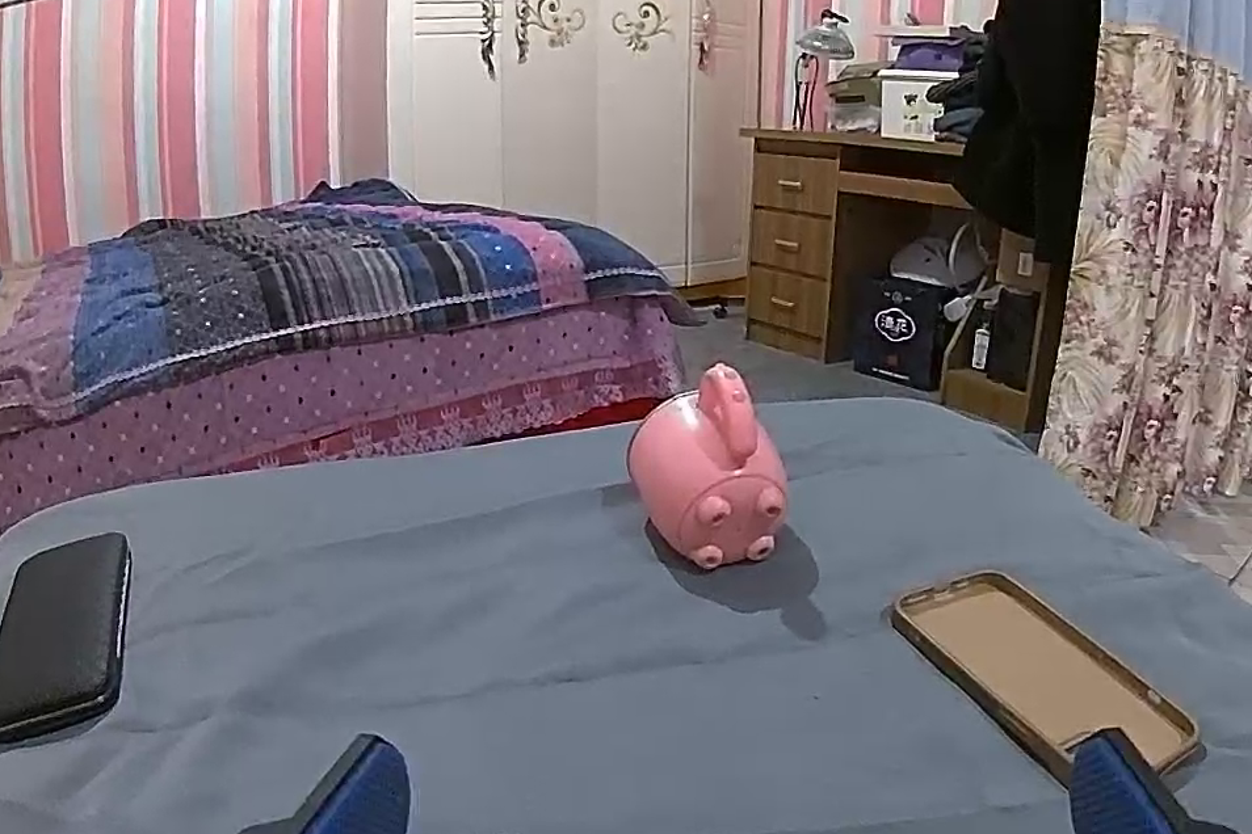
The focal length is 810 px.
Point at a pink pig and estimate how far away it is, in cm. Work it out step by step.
Position in the image: (709, 471)
Opposite edges: (671, 399), (748, 558)
Size in the image = sqrt((748 - 671)^2 + (558 - 399)^2) = 177 px
Physical size ≈ 9.1 cm
Distance from the camera = focal length * physical size / size in the image = 810 * 9.1 / 177 = 41.6 cm
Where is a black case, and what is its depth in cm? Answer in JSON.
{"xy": [53, 673], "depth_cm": 27.1}
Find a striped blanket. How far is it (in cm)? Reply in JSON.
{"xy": [155, 306], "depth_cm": 94.1}
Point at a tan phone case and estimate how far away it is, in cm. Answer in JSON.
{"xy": [1000, 643], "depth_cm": 36.2}
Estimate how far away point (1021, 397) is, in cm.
208.5
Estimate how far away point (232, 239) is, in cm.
143.7
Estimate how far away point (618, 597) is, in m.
0.390
